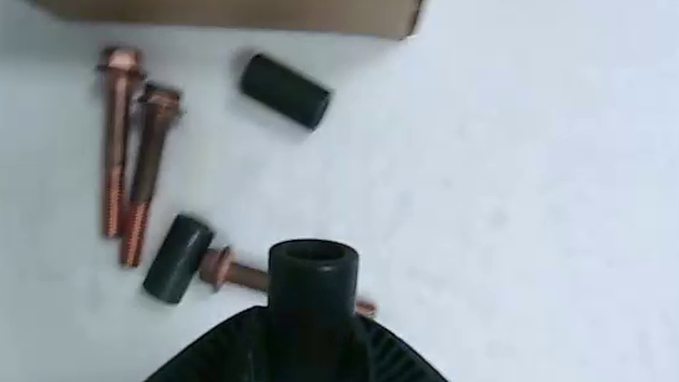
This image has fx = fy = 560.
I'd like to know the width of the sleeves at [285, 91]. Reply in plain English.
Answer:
Side to side, the width of the sleeves at [285, 91] is about 0.7 in.
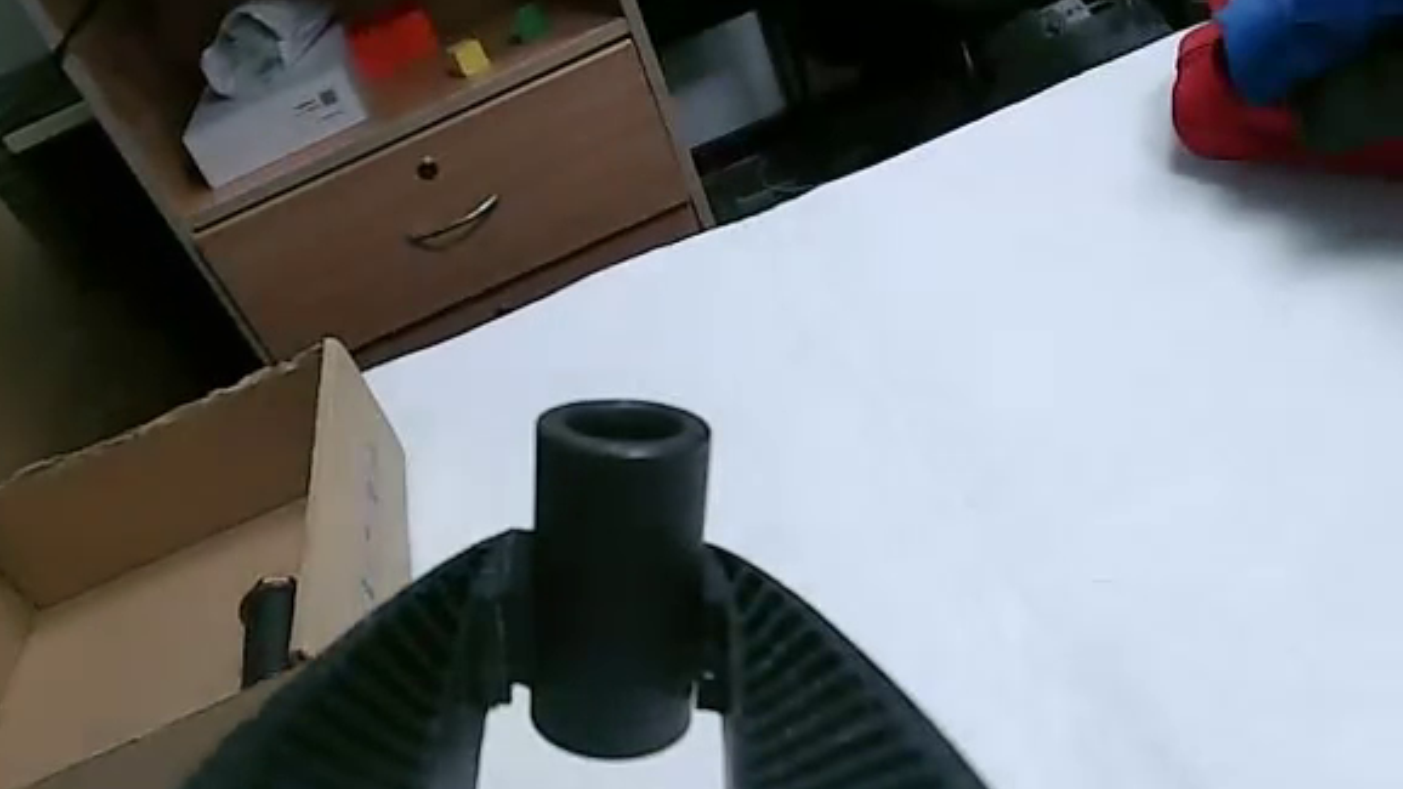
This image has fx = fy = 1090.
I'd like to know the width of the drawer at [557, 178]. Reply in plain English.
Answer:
Side to side, the width of the drawer at [557, 178] is about 7.4 in.
